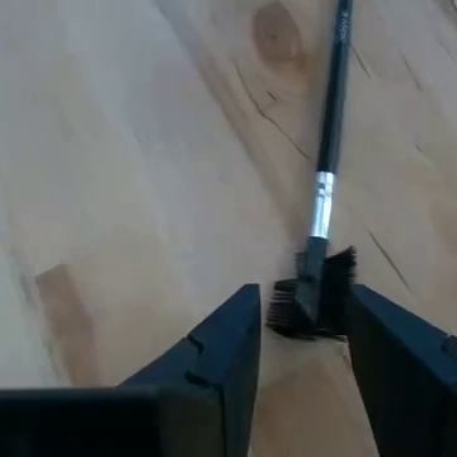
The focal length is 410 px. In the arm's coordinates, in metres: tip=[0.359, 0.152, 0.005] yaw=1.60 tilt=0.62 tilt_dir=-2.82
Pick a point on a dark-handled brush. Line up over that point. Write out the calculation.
Dark-handled brush: pixel (306, 310)
Going straight down, the gripper lands at: (315, 300)
Gap right in the image ≈ -0.003 m
Gap up in the image ≈ -0.003 m
Image right, in the arm's axes = (cos(yaw), sin(yaw)) = (cos(1.60), sin(1.60)) = (-0.029, 1.000)
Image up, in the arm's axes = (-sin(yaw), cos(yaw)) = (-1.000, -0.029)
Move = gap right * image right + gap up * image up = -0.003 * (-0.029, 1.000) + (-0.003) * (-1.000, -0.029) = (0.003, -0.003) m
Target = tip + move = (0.359, 0.152) + (0.003, -0.003) = (0.362, 0.149) m
Distance to move = sqrt(0.003^2 + (-0.003)^2) = 0.004 m
Lined up before moving (within 0.02 m)? 0.004 < 0.02, so yes
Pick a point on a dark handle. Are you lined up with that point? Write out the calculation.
Dark handle: pixel (337, 75)
Going straight down, the gripper lands at: (315, 300)
Gap right in the image ≈ 0.008 m
Gap up in the image ≈ 0.075 m
Image right, in the arm's axes = (cos(yaw), sin(yaw)) = (cos(1.60), sin(1.60)) = (-0.029, 1.000)
Image up, in the arm's axes = (-sin(yaw), cos(yaw)) = (-1.000, -0.029)
Move = gap right * image right + gap up * image up = 0.008 * (-0.029, 1.000) + 0.075 * (-1.000, -0.029) = (-0.075, 0.006) m
Target = tip + move = (0.359, 0.152) + (-0.075, 0.006) = (0.284, 0.158) m
Distance to move = sqrt((-0.075)^2 + 0.006^2) = 0.075 m
Lined up (within 0.02 m)? 0.075 >= 0.02, so no
